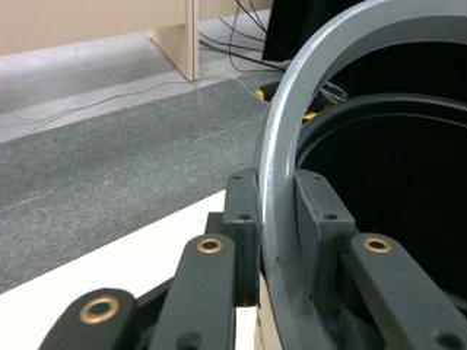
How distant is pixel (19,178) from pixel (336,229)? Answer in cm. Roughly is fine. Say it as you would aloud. One hundred forty-six centimetres
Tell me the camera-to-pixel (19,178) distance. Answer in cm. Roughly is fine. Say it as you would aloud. One hundred twenty-six centimetres
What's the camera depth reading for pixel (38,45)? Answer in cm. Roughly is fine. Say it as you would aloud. One hundred twenty-eight centimetres
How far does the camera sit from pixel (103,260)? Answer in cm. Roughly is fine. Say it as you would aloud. Forty-two centimetres
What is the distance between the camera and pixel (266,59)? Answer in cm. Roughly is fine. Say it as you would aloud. One hundred sixty-six centimetres
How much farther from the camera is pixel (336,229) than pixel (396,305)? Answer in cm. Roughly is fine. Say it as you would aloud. Two centimetres
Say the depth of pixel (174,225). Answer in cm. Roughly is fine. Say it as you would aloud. Forty-six centimetres
